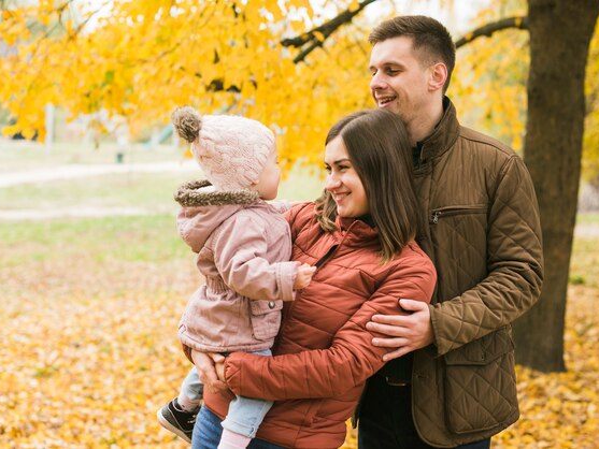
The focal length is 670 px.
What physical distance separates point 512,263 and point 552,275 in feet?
13.5

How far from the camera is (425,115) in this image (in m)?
2.43

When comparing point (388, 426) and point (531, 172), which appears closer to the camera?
point (388, 426)

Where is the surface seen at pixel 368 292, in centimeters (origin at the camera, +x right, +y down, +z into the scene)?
(22, 22, 219)

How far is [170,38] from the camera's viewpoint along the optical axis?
541 cm

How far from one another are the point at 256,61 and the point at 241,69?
5.0 inches

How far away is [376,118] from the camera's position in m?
2.26

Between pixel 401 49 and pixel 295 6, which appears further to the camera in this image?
pixel 295 6

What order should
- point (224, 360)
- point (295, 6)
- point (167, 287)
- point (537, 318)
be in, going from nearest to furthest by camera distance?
point (224, 360)
point (295, 6)
point (537, 318)
point (167, 287)

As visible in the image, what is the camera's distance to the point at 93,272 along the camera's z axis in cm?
1266

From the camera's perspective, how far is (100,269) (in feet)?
42.4

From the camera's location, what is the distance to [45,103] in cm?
546

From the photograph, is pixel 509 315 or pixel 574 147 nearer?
pixel 509 315

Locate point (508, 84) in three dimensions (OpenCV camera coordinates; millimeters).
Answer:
(4487, -3018, 14396)

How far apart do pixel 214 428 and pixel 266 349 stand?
0.34 m

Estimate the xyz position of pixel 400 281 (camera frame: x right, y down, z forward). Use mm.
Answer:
(322, 183, 2135)

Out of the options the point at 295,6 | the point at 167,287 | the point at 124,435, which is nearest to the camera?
the point at 295,6

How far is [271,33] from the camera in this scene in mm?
4985

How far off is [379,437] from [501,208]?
980 mm

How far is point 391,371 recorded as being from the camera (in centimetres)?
239

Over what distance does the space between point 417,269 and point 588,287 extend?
1002 centimetres

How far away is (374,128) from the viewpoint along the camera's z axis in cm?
224

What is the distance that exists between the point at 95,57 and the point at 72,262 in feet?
28.0
